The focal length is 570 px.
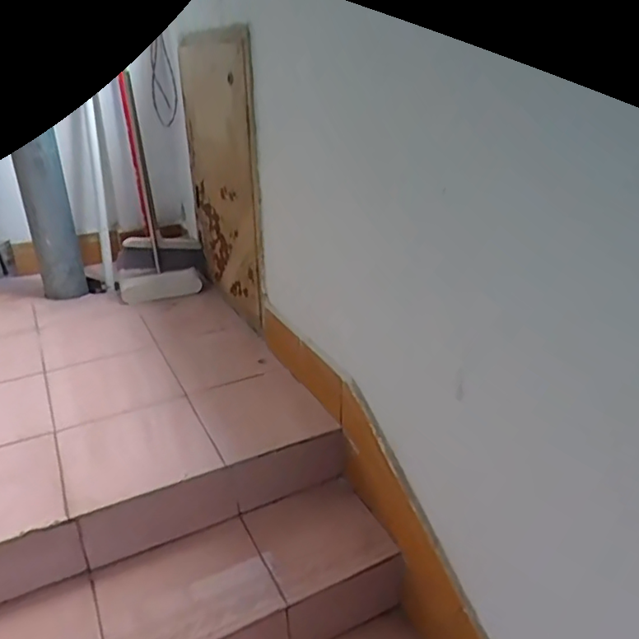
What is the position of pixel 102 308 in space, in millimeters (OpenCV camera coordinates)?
(-640, -33, 1679)

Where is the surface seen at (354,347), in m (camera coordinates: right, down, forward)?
(0.066, 0.052, 1.076)

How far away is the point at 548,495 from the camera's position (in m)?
0.823

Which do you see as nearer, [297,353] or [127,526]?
[127,526]

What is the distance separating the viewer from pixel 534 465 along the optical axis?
2.673ft

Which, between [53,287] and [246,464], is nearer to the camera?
[246,464]

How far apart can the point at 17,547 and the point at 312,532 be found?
0.524 metres

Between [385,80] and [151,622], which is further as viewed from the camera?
[151,622]

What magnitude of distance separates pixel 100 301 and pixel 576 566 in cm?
143.4

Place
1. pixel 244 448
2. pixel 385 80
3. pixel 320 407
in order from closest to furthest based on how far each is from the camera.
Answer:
pixel 385 80
pixel 320 407
pixel 244 448

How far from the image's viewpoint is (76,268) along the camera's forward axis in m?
1.757

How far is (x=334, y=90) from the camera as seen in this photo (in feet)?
2.606

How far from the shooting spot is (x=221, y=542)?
3.604 ft

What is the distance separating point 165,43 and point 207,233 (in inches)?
22.63

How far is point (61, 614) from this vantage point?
3.293 ft

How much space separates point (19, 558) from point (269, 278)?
0.756 meters

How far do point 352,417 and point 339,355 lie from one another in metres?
0.125

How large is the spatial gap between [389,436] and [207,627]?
449 mm

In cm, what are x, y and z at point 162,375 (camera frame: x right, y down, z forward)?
(-38.8, 14.0, 140.8)

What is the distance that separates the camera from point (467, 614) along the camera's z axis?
3.036 feet

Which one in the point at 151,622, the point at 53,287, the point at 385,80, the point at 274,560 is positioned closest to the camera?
the point at 385,80

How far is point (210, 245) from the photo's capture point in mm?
1694

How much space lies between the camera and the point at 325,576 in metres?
1.026
